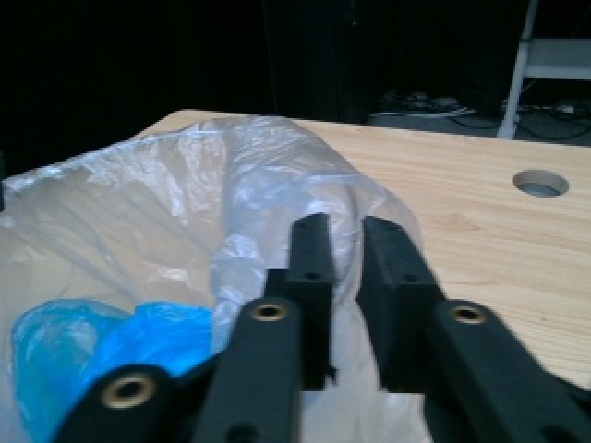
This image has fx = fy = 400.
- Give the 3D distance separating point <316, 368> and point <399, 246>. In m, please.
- Around 0.032 meters.
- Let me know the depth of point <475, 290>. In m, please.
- Around 0.292 meters.
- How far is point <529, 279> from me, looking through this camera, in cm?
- Around 29.3 centimeters.
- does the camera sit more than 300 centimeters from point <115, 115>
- No.
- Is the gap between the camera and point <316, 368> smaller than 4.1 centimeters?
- No.
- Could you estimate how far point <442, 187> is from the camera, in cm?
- Around 40.1 centimeters.
